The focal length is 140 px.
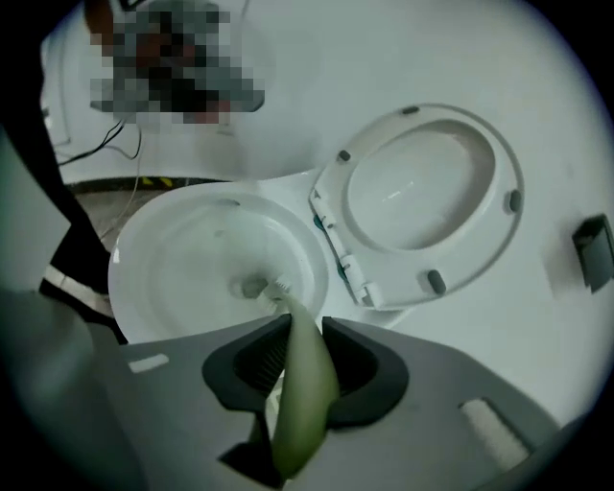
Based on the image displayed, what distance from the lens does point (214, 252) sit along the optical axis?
1.016 ft

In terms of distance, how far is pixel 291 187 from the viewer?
14.62 inches

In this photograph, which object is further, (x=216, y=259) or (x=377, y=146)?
(x=216, y=259)

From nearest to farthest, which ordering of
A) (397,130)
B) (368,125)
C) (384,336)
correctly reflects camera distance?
1. (384,336)
2. (397,130)
3. (368,125)

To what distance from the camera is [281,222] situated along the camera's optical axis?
374mm

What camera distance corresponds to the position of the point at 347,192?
0.284m

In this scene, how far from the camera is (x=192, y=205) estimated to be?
249 mm

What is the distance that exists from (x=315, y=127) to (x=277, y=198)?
61.8 cm

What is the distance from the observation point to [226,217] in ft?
1.075

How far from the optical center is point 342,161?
1.015 feet

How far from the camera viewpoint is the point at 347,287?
0.939ft

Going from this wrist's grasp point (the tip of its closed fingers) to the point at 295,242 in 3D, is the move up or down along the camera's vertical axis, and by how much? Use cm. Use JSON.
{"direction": "up", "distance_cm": 6.2}

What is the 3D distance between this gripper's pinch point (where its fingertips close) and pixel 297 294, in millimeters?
219

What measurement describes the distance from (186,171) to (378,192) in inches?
34.80

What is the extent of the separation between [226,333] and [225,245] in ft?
0.985

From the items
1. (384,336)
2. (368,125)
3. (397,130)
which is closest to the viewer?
(384,336)

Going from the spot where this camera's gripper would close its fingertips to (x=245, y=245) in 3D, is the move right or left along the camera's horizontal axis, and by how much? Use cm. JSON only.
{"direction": "left", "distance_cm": 14.9}

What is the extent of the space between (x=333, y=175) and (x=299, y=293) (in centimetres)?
29.0

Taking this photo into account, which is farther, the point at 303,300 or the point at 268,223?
the point at 268,223

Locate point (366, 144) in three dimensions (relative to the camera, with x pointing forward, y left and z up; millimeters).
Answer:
(268, -133, 224)

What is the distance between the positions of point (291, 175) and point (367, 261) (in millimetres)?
282

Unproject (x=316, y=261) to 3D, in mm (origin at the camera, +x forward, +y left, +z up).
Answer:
(333, -22, -37)

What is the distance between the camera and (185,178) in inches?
23.58

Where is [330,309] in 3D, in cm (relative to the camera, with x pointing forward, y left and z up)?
(24.4, -4.2, -11.4)

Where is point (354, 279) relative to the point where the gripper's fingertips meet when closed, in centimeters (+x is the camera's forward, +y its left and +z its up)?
(15.7, -9.7, -1.2)

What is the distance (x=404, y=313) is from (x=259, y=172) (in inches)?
35.99

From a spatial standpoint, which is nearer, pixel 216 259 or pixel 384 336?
pixel 384 336
